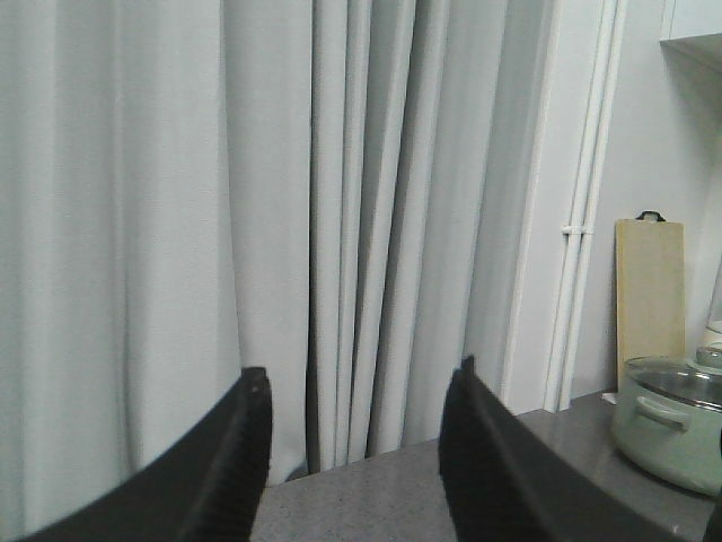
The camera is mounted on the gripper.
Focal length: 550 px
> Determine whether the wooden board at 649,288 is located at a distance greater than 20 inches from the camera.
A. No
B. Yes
B.
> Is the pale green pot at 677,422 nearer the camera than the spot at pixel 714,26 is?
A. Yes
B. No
A.
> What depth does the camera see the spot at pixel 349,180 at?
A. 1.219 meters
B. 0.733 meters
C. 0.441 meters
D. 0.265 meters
B.
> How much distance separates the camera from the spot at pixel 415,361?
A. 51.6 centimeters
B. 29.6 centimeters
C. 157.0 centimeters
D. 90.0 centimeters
D.
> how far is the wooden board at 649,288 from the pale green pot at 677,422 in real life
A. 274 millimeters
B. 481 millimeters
B.
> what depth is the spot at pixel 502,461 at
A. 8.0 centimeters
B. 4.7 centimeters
A.
